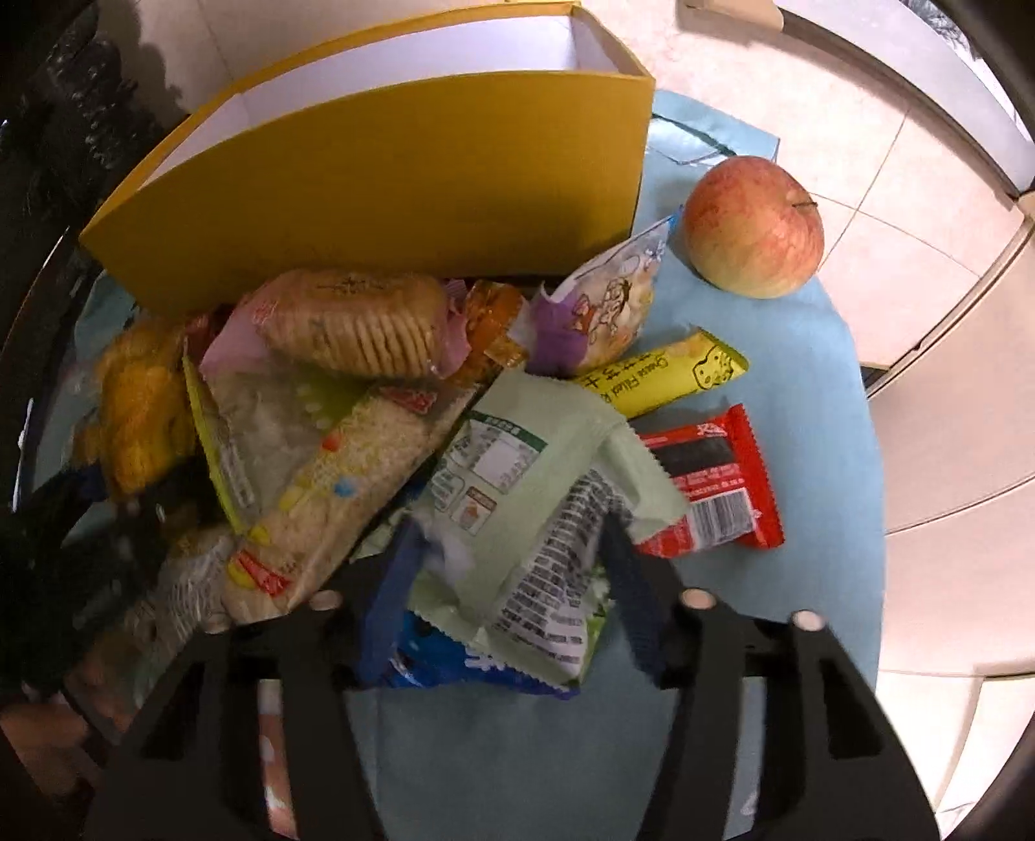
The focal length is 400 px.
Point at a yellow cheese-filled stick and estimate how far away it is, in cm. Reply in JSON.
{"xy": [667, 379], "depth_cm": 15.1}
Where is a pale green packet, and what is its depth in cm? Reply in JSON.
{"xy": [537, 505], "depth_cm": 10.9}
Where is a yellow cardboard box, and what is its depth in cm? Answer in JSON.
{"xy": [389, 188], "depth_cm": 12.9}
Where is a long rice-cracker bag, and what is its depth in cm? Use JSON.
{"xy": [337, 479], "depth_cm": 11.8}
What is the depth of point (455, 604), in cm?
10.4
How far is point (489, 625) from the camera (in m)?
0.100
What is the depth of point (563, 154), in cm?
11.4
